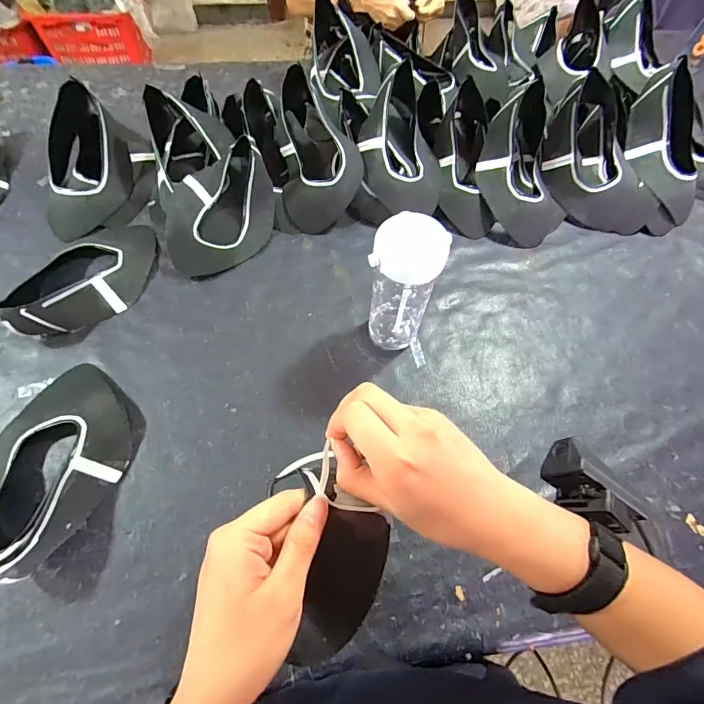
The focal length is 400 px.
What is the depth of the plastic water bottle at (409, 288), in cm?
55.6
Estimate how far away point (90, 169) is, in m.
0.648
